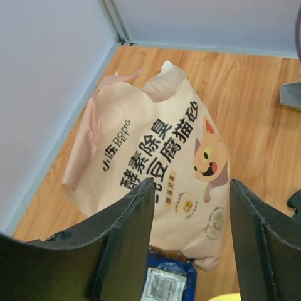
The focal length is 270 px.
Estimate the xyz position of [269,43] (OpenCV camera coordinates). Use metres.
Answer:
(0.304, -0.275, 0.657)

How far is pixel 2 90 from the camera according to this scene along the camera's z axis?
1.794 feet

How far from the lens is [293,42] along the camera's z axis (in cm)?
63.2

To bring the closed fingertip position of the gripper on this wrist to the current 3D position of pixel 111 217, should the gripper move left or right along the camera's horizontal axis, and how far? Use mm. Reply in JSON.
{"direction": "left", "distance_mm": 35}

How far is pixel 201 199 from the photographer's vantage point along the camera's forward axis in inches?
14.73

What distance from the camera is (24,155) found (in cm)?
61.5

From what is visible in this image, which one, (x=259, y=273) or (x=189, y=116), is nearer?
(x=259, y=273)

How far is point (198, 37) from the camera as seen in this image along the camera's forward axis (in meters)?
0.739

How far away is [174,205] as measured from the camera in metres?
0.345

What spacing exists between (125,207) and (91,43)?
2.360 ft

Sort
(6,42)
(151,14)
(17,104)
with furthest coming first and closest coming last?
1. (151,14)
2. (17,104)
3. (6,42)

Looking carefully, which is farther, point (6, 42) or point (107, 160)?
point (6, 42)

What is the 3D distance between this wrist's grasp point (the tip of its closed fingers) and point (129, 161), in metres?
0.188

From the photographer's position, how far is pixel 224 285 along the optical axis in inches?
16.22

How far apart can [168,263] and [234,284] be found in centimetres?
11.0

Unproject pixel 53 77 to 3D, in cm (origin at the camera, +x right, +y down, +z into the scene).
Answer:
(-21.3, -16.3, 64.8)

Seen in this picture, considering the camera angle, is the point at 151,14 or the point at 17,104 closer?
the point at 17,104

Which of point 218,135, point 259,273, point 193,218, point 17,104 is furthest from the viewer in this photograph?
point 17,104

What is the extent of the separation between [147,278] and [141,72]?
0.495 metres

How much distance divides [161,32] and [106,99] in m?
0.542

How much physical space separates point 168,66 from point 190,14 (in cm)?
41.5

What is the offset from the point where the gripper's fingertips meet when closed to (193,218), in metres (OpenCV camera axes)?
(0.037, 0.074, 0.218)

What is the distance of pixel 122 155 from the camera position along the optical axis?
0.323m

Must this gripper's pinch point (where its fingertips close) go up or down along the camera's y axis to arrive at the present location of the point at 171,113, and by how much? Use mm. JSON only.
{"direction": "up", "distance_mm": 67}

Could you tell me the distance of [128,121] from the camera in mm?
323

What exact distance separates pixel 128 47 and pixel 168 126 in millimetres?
497

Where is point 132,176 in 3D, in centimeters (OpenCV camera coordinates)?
(-2.0, 3.0, 32.8)
